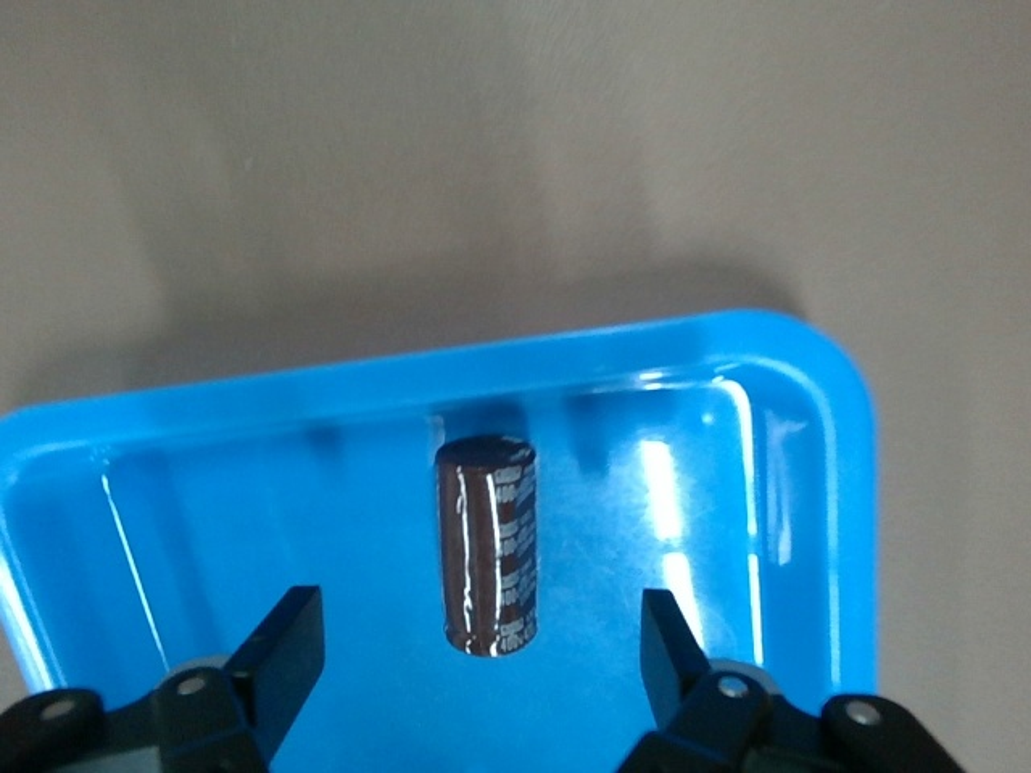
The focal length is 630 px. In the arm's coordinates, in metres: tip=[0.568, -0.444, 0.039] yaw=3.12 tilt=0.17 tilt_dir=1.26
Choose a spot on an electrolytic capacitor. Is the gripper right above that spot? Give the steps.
Electrolytic capacitor: pixel (487, 546)
Going straight down, the gripper lands at: (487, 593)
Error right in the image ~ 0.001 m
Error up in the image ~ 0.015 m
Image right, in the arm's axes = (cos(yaw), sin(yaw)) = (cos(3.12), sin(3.12)) = (-1.000, 0.022)
Image up, in the arm's axes = (-sin(yaw), cos(yaw)) = (-0.022, -1.000)
Move = error right * image right + error up * image up = 0.001 * (-1.000, 0.022) + 0.015 * (-0.022, -1.000) = (-0.001, -0.015) m
Target = tip + move = (0.568, -0.444) + (-0.001, -0.015) = (0.567, -0.459) m
Length of the move = sqrt((-0.001)**2 + (-0.015)**2) = 0.015 m
Lined up (within 0.02 m)? 0.015 < 0.02, so yes
